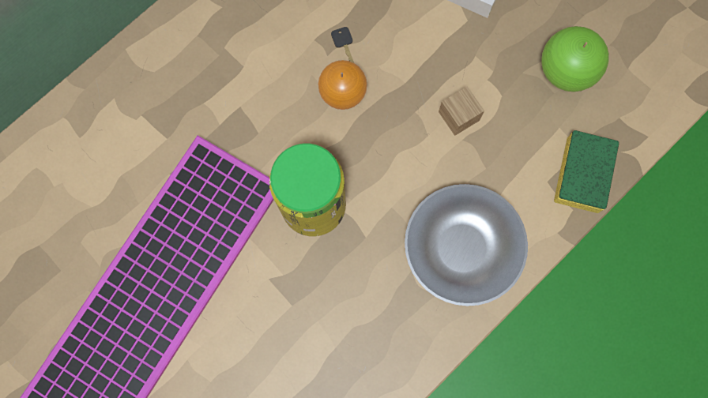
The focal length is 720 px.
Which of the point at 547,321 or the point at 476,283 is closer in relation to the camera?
the point at 476,283

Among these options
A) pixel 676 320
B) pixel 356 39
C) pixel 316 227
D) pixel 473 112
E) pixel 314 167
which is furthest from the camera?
pixel 676 320

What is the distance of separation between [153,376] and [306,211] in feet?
0.959

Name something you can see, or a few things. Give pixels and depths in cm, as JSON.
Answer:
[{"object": "sponge", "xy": [586, 171], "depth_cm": 91.1}, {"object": "keyboard", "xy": [158, 280], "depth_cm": 90.2}, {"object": "jar", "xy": [308, 189], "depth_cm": 78.7}, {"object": "block", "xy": [461, 110], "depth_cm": 92.1}]

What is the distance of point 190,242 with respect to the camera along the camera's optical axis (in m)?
0.912

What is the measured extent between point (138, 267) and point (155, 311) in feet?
0.194

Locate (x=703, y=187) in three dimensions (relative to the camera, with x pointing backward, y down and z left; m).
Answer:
(-1.604, -0.025, -0.774)

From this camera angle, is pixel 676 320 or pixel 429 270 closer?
pixel 429 270

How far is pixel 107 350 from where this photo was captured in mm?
881

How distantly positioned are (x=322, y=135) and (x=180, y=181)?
193mm

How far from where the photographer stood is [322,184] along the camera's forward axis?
788mm

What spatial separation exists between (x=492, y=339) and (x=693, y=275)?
45.7 centimetres

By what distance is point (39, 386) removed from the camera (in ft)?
2.860

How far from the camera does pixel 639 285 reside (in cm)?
155.8

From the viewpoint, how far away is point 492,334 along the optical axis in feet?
5.044

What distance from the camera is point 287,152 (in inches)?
31.35

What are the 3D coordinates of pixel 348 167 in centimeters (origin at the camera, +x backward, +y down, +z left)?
(-94.7, -4.2, 0.8)

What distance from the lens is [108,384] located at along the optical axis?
875mm
